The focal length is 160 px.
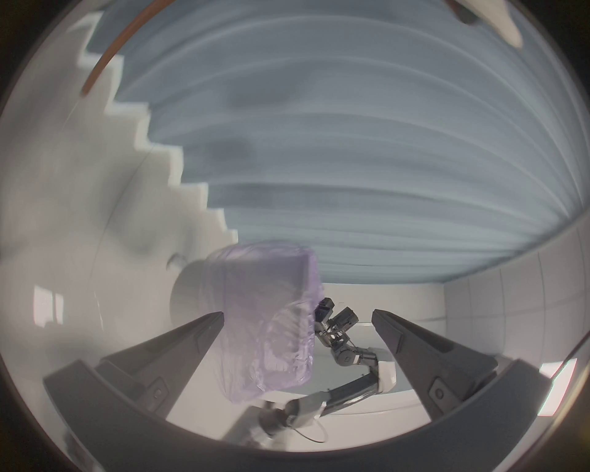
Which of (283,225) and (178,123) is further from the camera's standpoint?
(283,225)

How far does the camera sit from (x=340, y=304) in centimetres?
216.4

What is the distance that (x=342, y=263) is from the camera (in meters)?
1.305

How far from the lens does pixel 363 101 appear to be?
0.238 m

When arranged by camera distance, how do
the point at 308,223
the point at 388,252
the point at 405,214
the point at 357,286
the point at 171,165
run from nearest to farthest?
the point at 171,165, the point at 405,214, the point at 308,223, the point at 388,252, the point at 357,286

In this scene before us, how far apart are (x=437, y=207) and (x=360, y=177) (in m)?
0.452

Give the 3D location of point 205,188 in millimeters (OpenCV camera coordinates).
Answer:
(-430, -230, 674)

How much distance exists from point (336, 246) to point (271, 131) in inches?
30.00

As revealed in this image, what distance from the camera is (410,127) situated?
249 millimetres

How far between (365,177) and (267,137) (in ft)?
1.022

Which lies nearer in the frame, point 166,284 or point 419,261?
point 166,284

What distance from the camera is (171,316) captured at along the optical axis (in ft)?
1.634

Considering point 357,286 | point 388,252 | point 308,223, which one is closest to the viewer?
point 308,223

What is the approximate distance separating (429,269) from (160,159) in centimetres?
208.2

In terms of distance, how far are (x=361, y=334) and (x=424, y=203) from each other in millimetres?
2167

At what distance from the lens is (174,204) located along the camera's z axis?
1.726ft

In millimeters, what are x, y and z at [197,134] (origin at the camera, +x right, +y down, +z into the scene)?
(-264, -276, 340)

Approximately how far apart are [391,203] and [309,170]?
1.253 ft

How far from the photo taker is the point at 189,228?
2.043ft

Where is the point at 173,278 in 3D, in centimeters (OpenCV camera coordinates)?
(-49.4, 17.1, 53.3)

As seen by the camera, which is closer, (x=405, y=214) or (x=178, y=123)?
(x=178, y=123)

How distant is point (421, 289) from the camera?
2027 millimetres

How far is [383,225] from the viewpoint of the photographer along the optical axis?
699 mm
